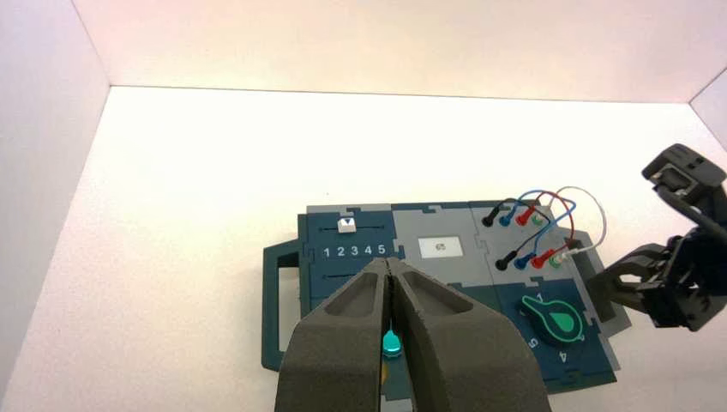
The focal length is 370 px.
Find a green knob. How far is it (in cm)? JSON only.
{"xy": [554, 315], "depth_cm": 37.3}
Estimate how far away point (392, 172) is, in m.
0.577
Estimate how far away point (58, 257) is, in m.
0.443
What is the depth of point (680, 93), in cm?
75.1
